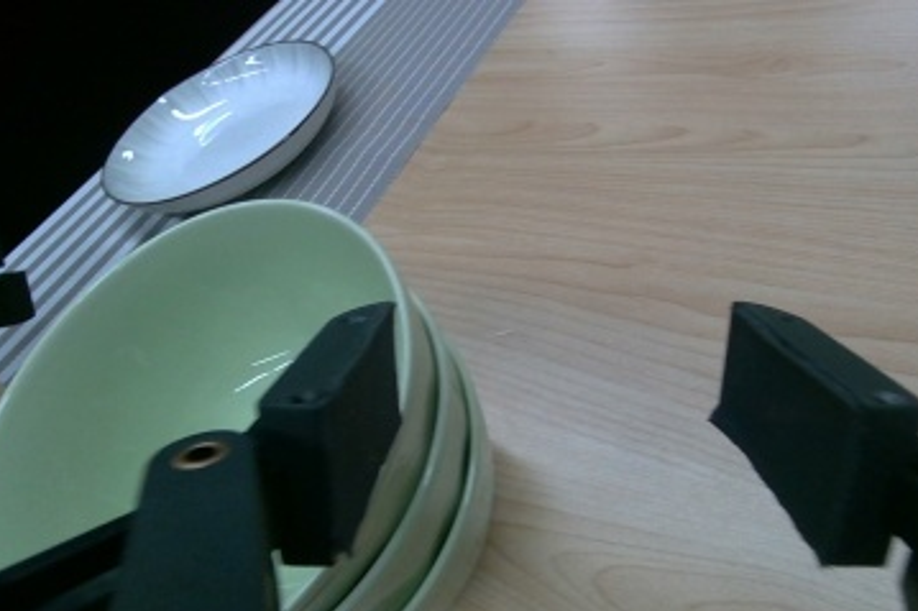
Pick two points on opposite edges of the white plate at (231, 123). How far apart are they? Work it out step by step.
Physical span ≈ 17.3 cm
Edge pixels: (112, 198), (334, 65)
Span in the image = √((334 - 112)² + (198 - 65)²) = 259 px
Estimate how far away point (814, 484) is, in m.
0.08
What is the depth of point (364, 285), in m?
0.17
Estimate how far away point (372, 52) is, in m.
0.45
